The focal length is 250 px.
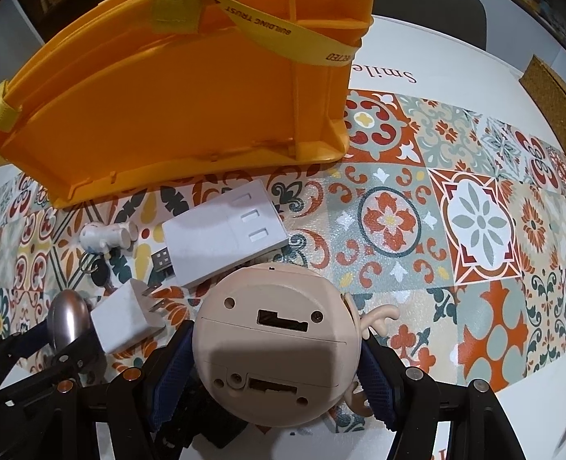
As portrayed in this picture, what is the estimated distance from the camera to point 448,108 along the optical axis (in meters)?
0.219

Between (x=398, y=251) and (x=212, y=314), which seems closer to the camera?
(x=212, y=314)

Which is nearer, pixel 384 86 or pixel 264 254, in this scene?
pixel 264 254

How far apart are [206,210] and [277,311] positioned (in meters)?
0.098

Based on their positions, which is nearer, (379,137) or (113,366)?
(113,366)

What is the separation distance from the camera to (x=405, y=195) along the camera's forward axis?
177mm

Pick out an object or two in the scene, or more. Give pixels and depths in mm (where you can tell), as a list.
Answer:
- cork board (558, 113)
- patterned tile mat (473, 223): 167 mm
- round beige gadget (277, 345): 82 mm

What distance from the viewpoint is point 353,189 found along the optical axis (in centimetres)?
18.0

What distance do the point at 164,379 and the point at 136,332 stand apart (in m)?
0.082

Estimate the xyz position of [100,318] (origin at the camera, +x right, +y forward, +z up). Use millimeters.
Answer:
(-125, 130, -57)

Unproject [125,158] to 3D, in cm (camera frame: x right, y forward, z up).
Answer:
(-12.2, 16.5, 6.1)

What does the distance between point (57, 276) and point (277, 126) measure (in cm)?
23.9

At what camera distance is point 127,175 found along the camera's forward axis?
0.590ft

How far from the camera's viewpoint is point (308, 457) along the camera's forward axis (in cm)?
11.2

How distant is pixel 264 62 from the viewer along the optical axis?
104mm

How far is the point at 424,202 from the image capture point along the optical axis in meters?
0.174

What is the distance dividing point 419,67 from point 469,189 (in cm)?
20.0

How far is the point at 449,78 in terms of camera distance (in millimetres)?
245
